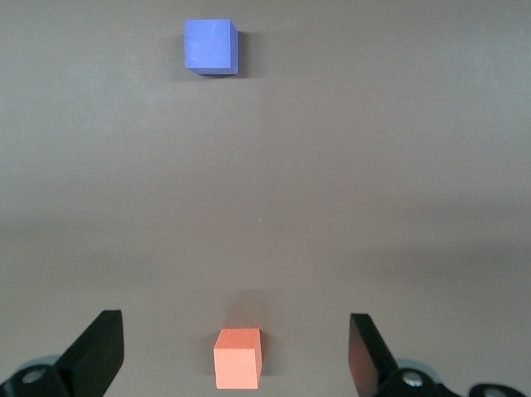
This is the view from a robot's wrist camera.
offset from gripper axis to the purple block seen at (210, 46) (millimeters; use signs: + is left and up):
(54, 192)
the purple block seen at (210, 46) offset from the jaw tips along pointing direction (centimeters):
35.1
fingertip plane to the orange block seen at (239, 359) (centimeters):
36.0
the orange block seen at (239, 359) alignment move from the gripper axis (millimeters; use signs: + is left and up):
(22, -240)
